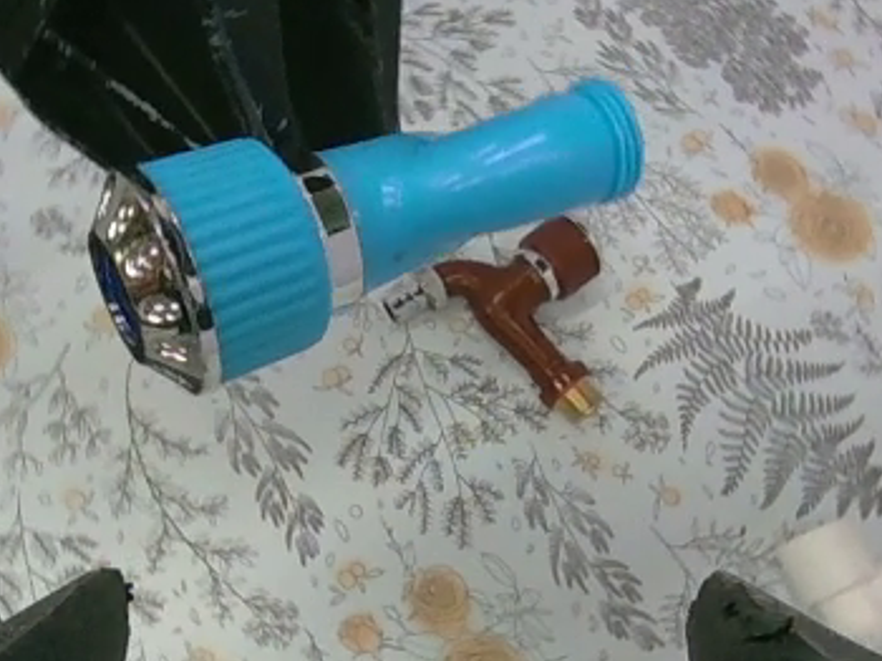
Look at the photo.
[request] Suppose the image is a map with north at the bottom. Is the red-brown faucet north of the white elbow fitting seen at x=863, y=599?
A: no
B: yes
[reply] A
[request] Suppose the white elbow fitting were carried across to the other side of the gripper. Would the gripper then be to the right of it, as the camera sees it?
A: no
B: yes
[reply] B
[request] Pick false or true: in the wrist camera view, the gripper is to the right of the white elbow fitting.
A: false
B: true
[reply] A
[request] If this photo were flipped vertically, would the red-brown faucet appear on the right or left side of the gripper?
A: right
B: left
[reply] A
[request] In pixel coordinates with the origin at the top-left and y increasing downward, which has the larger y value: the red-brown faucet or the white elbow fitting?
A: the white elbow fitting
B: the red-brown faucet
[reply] A
